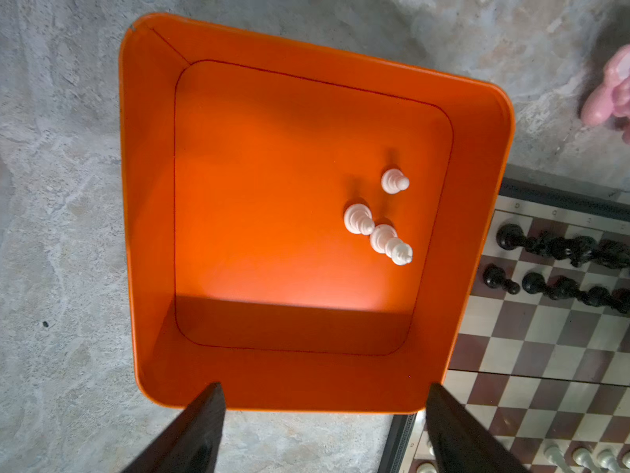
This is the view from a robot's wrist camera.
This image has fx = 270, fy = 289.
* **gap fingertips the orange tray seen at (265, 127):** 5.8 inches.
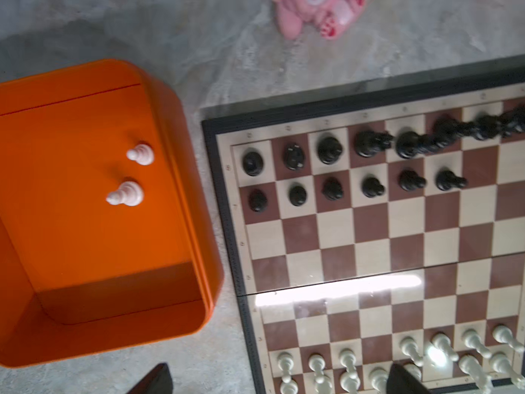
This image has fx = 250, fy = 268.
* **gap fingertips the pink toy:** 8.0 inches.
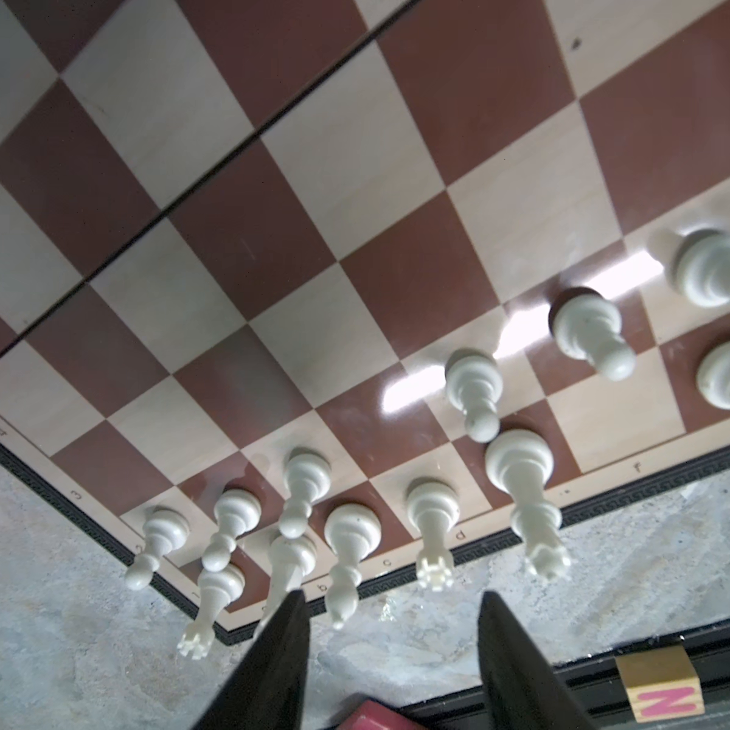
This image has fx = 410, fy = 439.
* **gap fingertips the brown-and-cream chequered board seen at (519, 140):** 4.1 inches.
